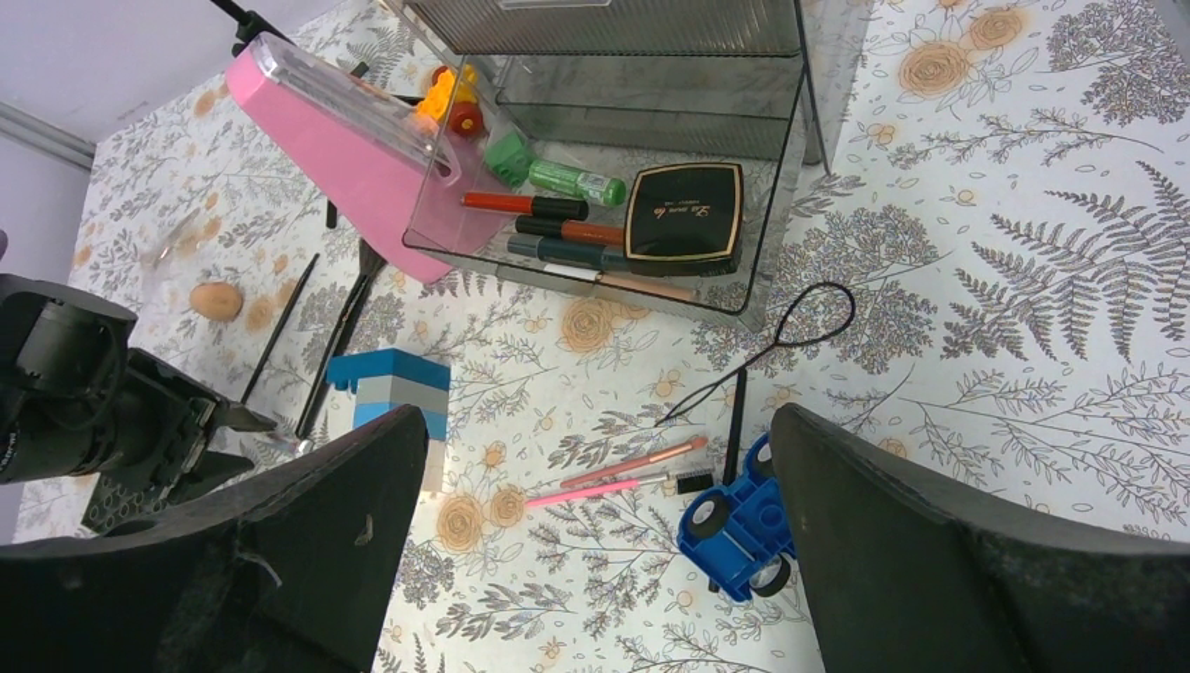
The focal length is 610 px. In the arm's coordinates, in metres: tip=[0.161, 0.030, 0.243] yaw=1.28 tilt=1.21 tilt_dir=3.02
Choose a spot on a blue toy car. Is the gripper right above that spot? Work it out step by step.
Blue toy car: at (733, 532)
Going straight down, the gripper lands at: (755, 476)
Offset right in the image ≈ -0.016 m
Offset up in the image ≈ -0.028 m
Image right, in the arm's axes = (cos(yaw), sin(yaw)) = (cos(1.28), sin(1.28)) = (0.287, 0.958)
Image up, in the arm's axes = (-sin(yaw), cos(yaw)) = (-0.958, 0.287)
Move = offset right * image right + offset up * image up = -0.016 * (0.287, 0.958) + (-0.028) * (-0.958, 0.287) = (0.022, -0.023) m
Goal = tip + move = (0.161, 0.030) + (0.022, -0.023) = (0.183, 0.007) m
Distance to move = sqrt(0.022^2 + (-0.023)^2) = 0.032 m
Lined up (within 0.02 m)? 0.032 >= 0.02, so no
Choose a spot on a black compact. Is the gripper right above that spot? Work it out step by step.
Black compact: at (688, 195)
Going straight down, the gripper lands at: (755, 476)
Offset right in the image ≈ -0.020 m
Offset up in the image ≈ 0.154 m
Image right, in the arm's axes = (cos(yaw), sin(yaw)) = (cos(1.28), sin(1.28)) = (0.287, 0.958)
Image up, in the arm's axes = (-sin(yaw), cos(yaw)) = (-0.958, 0.287)
Move = offset right * image right + offset up * image up = -0.020 * (0.287, 0.958) + 0.154 * (-0.958, 0.287) = (-0.153, 0.025) m
Goal = tip + move = (0.161, 0.030) + (-0.153, 0.025) = (0.008, 0.055) m
Distance to move = sqrt((-0.153)^2 + 0.025^2) = 0.155 m
Lined up (within 0.02 m)? 0.155 >= 0.02, so no
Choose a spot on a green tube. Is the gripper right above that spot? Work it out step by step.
Green tube: at (559, 178)
Going straight down, the gripper lands at: (755, 476)
Offset right in the image ≈ -0.108 m
Offset up in the image ≈ 0.192 m
Image right, in the arm's axes = (cos(yaw), sin(yaw)) = (cos(1.28), sin(1.28)) = (0.287, 0.958)
Image up, in the arm's axes = (-sin(yaw), cos(yaw)) = (-0.958, 0.287)
Move = offset right * image right + offset up * image up = -0.108 * (0.287, 0.958) + 0.192 * (-0.958, 0.287) = (-0.215, -0.048) m
Goal = tip + move = (0.161, 0.030) + (-0.215, -0.048) = (-0.054, -0.018) m
Distance to move = sqrt((-0.215)^2 + (-0.048)^2) = 0.220 m
Lined up (within 0.02 m)? 0.220 >= 0.02, so no
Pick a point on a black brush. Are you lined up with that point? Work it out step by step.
Black brush: at (340, 332)
Going straight down, the gripper lands at: (755, 476)
Offset right in the image ≈ -0.355 m
Offset up in the image ≈ 0.138 m
Image right, in the arm's axes = (cos(yaw), sin(yaw)) = (cos(1.28), sin(1.28)) = (0.287, 0.958)
Image up, in the arm's axes = (-sin(yaw), cos(yaw)) = (-0.958, 0.287)
Move = offset right * image right + offset up * image up = -0.355 * (0.287, 0.958) + 0.138 * (-0.958, 0.287) = (-0.234, -0.300) m
Goal = tip + move = (0.161, 0.030) + (-0.234, -0.300) = (-0.073, -0.270) m
Distance to move = sqrt((-0.234)^2 + (-0.300)^2) = 0.380 m
Lined up (within 0.02 m)? 0.380 >= 0.02, so no
